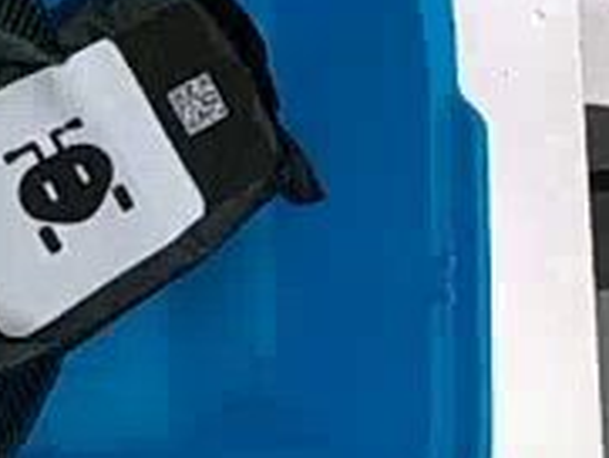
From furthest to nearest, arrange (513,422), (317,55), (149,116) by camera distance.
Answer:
1. (513,422)
2. (317,55)
3. (149,116)

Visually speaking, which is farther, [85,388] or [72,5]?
[85,388]

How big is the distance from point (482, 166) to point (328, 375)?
8.1cm

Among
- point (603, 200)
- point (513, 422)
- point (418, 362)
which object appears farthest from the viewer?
point (603, 200)

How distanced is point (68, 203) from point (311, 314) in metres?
0.09

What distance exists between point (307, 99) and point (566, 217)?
184mm

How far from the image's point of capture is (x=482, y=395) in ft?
0.67

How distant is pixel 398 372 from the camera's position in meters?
0.22

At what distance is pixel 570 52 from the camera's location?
1.209 feet

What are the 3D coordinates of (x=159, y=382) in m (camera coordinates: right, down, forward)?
(-0.045, 0.047, 0.228)

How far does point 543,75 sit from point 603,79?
5.226 ft

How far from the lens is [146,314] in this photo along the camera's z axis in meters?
0.23

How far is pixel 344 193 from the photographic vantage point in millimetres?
228

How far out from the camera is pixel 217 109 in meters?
0.20

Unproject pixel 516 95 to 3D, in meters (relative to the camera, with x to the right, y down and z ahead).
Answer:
(0.099, -0.062, 0.340)

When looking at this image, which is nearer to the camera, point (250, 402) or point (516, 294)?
point (250, 402)

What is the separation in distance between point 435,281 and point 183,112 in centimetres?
8.4

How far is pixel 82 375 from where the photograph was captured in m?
0.21

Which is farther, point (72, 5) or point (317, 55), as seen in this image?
point (317, 55)

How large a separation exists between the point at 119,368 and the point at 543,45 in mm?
256

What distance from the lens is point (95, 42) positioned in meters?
0.18

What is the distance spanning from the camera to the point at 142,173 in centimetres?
18.4

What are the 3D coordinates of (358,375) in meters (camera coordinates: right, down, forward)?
(0.016, 0.045, 0.226)
